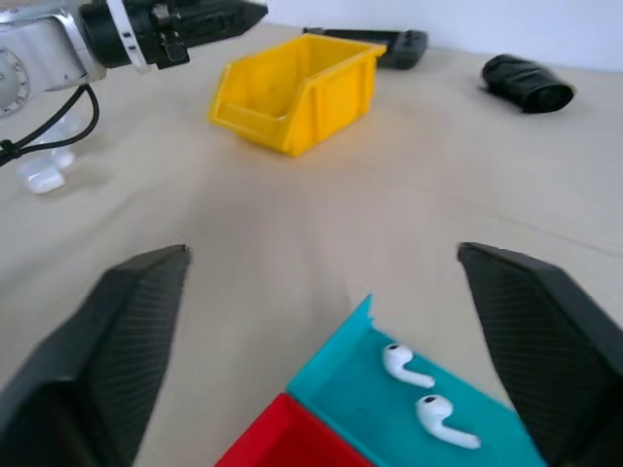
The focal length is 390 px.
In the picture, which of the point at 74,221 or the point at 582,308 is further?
the point at 74,221

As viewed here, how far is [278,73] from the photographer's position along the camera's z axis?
504 mm

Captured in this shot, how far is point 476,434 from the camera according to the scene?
19.0cm

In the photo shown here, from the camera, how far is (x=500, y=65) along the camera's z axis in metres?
0.492

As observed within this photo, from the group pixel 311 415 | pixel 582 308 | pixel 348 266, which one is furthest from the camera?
pixel 348 266

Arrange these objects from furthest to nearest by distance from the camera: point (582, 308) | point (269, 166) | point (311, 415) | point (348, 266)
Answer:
point (269, 166) > point (348, 266) > point (311, 415) > point (582, 308)

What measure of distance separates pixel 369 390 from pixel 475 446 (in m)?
0.057

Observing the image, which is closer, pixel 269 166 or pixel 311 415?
pixel 311 415

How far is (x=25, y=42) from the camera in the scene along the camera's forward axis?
280mm

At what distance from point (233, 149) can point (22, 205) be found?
0.738ft

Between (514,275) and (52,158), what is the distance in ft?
1.550

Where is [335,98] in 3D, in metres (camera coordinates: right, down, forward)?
(0.033, -0.148, 0.425)

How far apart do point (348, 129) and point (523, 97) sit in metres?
0.209

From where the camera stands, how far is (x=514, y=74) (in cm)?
47.1

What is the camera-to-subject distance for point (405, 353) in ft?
0.693

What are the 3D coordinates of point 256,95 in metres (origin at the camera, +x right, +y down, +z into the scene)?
(-0.062, -0.173, 0.486)

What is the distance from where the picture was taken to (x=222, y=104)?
444 millimetres

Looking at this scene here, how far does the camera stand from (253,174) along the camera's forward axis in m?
0.403

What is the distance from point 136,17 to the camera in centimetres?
29.5

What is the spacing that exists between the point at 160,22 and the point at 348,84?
211 millimetres

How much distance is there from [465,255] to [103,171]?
43.1 centimetres

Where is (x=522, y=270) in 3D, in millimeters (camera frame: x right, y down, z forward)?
(42, 8, 74)

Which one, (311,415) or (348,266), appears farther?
(348,266)
